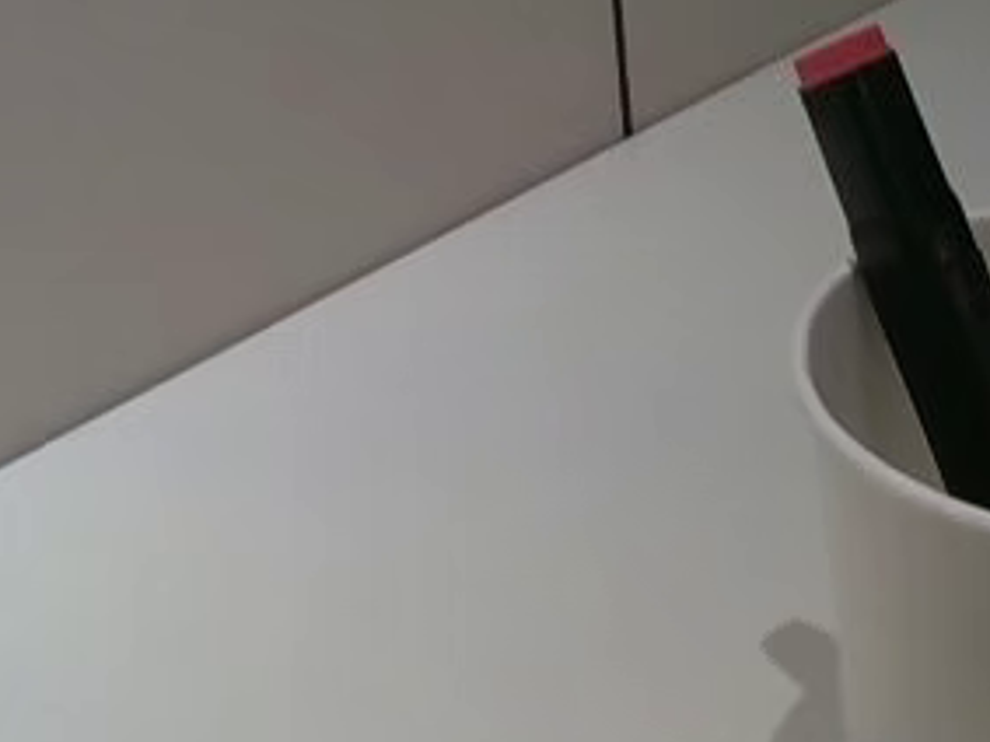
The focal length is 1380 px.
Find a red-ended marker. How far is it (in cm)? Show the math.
Position in the image: (932, 295)
Endpoints: (879, 316), (986, 273)
Apparent size = sqrt((986 - 879)**2 + (316 - 273)**2) = 115 px
Physical size ~ 1.7 cm
Distance from the camera = focal length * physical size / apparent size = 1380 * 1.7 / 115 = 20.4 cm
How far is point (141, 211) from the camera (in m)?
0.405
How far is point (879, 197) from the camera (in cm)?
20.5
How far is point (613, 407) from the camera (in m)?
0.393
